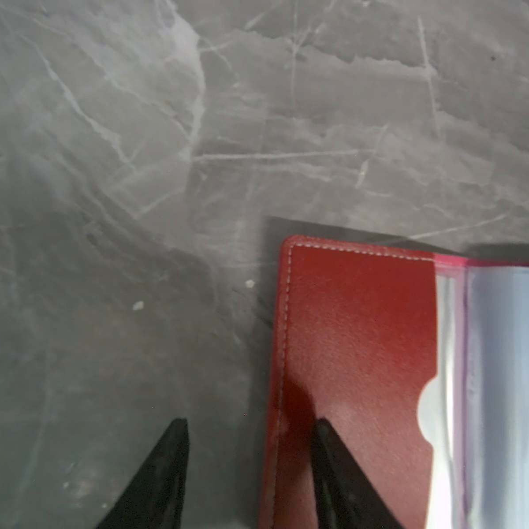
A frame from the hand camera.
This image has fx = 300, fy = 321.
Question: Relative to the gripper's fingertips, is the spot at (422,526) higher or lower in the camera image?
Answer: lower

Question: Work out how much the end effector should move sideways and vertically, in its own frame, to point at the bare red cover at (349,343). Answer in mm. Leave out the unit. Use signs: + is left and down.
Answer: [-32, -23]

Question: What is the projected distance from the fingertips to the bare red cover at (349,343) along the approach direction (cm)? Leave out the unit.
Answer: 1.5

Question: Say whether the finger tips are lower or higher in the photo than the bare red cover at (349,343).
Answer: lower

